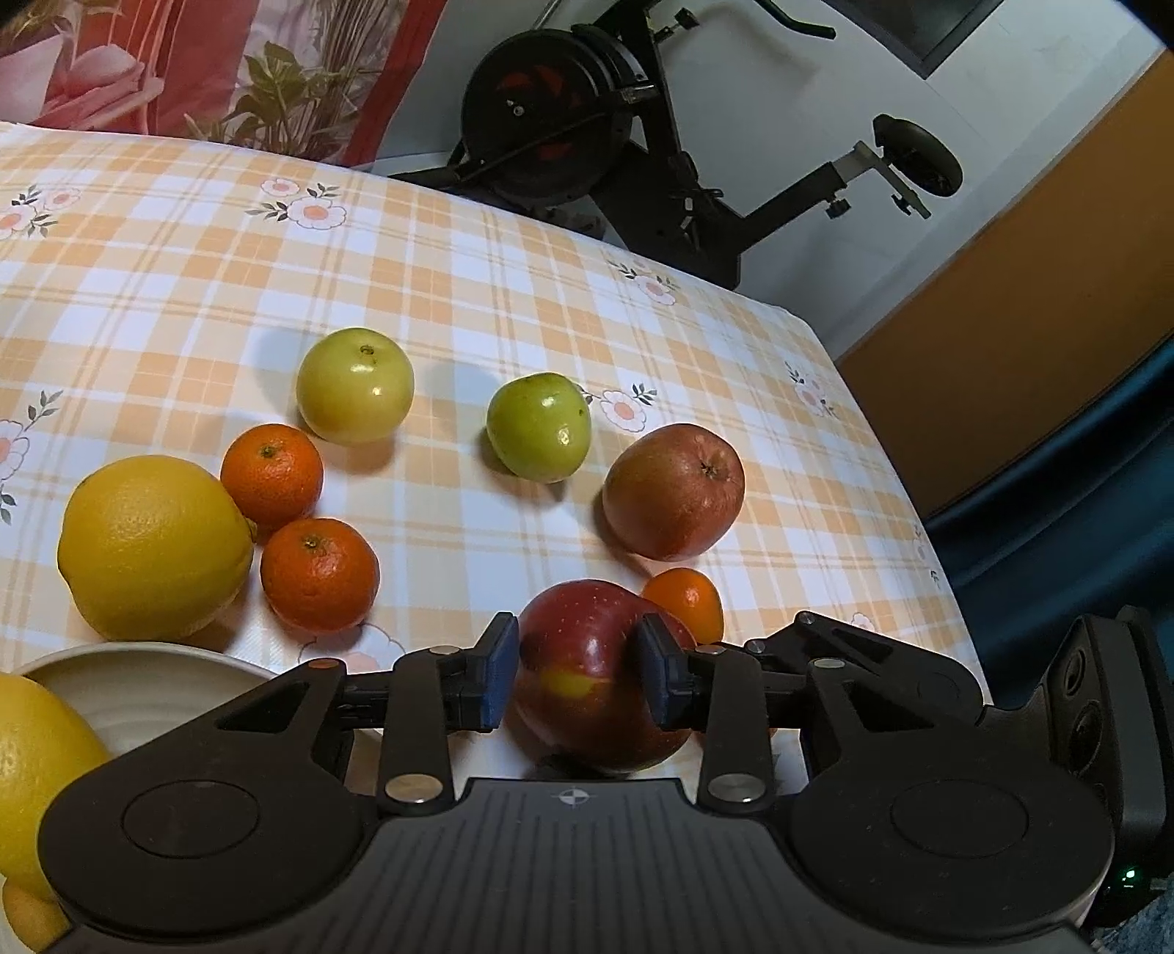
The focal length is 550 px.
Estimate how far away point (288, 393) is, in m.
0.212
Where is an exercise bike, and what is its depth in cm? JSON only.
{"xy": [552, 104], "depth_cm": 102.9}
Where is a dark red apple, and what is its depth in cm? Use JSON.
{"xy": [674, 492], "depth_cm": 22.8}
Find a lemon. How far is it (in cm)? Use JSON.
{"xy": [156, 544], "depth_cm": 11.4}
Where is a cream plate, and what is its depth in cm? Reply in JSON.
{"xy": [132, 690], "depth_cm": 11.3}
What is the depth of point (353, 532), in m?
0.167
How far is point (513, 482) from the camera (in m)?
0.250
